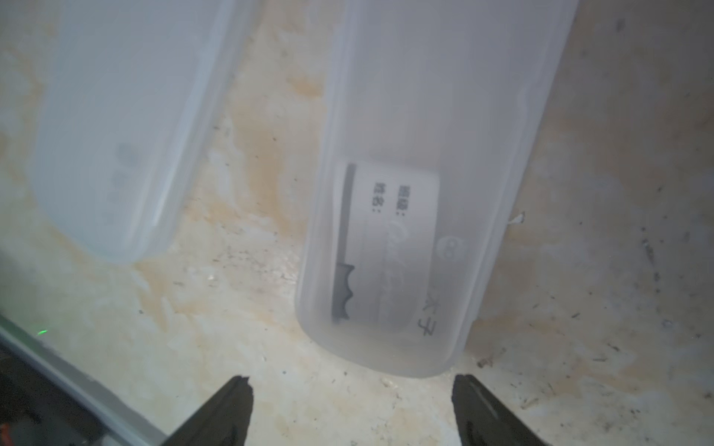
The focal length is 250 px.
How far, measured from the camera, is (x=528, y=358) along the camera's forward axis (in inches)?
4.37

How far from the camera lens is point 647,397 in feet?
0.34

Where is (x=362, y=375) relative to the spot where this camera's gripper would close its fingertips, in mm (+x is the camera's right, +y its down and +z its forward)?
(4, 17, 34)

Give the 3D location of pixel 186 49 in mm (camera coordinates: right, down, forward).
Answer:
(-80, -83, 120)

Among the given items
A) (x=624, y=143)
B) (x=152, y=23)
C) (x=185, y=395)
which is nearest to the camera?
(x=624, y=143)

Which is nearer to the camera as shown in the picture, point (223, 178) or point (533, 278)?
point (533, 278)

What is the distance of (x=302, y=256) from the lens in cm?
12.2

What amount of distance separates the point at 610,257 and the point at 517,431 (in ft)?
0.26

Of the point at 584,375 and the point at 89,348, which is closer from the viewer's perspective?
the point at 584,375

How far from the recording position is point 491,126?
0.10 m

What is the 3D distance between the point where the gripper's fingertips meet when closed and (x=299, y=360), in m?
0.05

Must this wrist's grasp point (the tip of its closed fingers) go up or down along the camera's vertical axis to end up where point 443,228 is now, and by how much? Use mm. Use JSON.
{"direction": "up", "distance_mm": 53}

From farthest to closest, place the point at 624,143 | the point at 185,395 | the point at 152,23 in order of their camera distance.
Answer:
the point at 185,395, the point at 152,23, the point at 624,143

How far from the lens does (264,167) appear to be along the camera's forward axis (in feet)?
0.40

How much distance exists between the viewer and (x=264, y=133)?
119mm

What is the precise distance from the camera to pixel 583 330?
0.10 meters

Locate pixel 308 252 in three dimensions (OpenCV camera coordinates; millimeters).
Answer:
(-22, 9, 121)

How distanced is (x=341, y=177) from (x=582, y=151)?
92 millimetres

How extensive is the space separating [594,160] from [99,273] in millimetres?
257

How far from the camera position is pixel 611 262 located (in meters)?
0.10

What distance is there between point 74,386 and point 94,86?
0.595ft

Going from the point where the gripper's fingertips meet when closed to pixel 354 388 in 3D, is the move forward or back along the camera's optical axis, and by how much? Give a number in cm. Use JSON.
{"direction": "forward", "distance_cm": 3.6}

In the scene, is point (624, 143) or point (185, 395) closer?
point (624, 143)

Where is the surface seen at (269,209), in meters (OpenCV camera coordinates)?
(-0.041, -0.011, 0.123)

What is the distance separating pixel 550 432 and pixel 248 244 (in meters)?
0.17

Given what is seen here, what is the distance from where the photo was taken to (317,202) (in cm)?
11.6

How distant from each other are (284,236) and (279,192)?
0.02 meters
